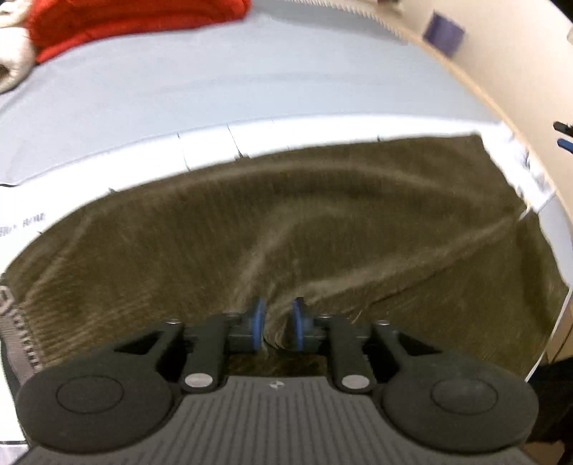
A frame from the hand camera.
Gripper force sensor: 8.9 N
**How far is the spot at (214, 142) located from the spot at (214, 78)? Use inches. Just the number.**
6.4

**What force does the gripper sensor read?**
The gripper force sensor reads 8.9 N.

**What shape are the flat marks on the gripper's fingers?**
Oval

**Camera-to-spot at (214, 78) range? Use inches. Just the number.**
14.7

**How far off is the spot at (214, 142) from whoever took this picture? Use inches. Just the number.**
12.1

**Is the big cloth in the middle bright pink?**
No, the big cloth in the middle is a dark olive-brown.

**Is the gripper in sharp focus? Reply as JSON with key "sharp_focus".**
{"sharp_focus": false}

